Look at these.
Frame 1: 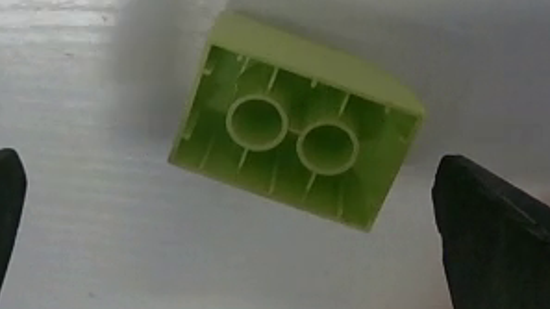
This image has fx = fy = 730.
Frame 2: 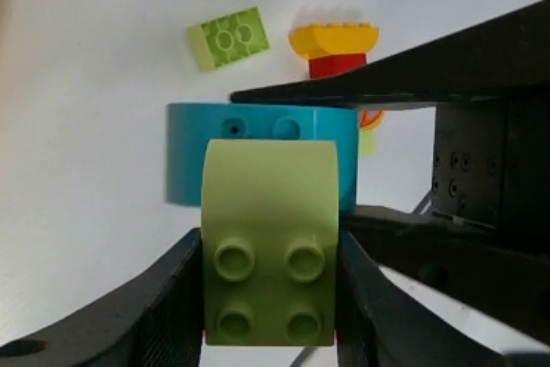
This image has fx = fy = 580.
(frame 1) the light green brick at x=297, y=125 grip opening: 2 in.
